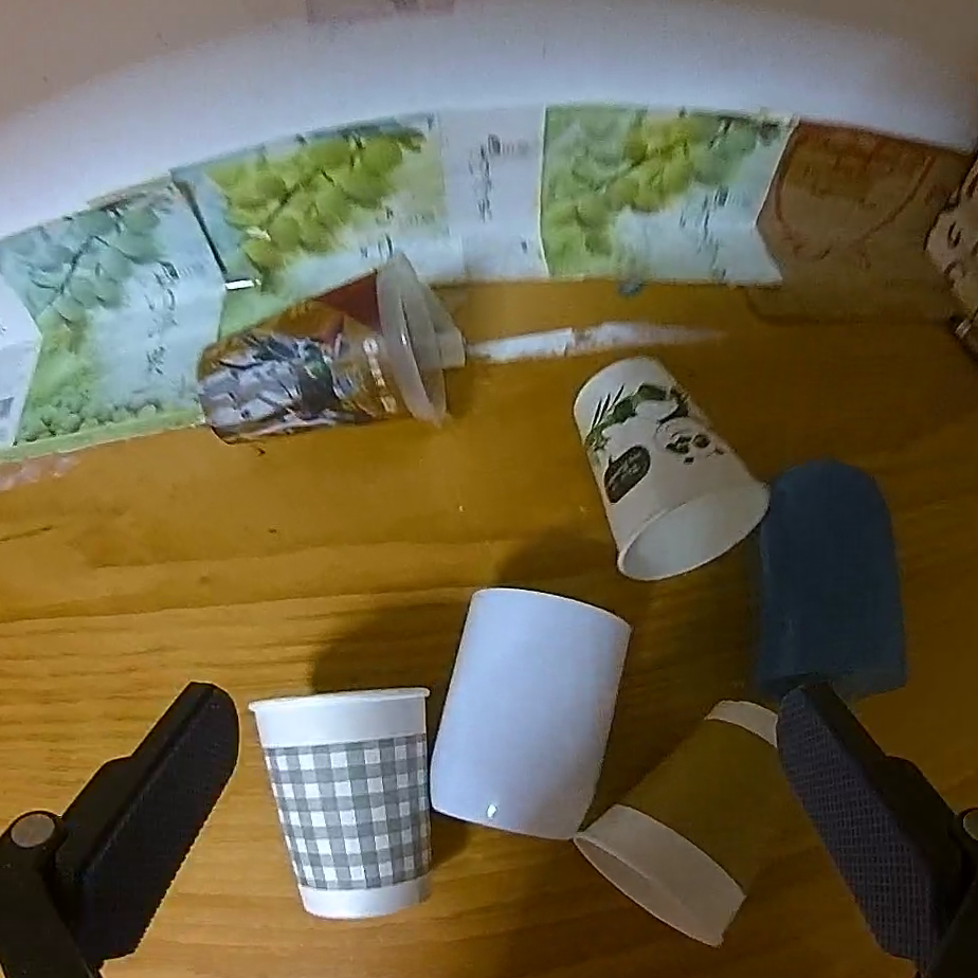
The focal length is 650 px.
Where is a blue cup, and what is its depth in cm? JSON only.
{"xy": [829, 579], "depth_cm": 24.3}
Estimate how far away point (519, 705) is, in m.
0.23
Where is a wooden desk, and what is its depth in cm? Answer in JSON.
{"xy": [77, 579], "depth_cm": 30.1}
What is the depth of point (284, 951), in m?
0.23
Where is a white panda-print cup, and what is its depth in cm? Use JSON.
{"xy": [665, 468], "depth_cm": 25.6}
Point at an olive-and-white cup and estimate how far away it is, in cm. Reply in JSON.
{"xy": [686, 828], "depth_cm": 19.6}
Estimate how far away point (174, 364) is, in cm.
36.1
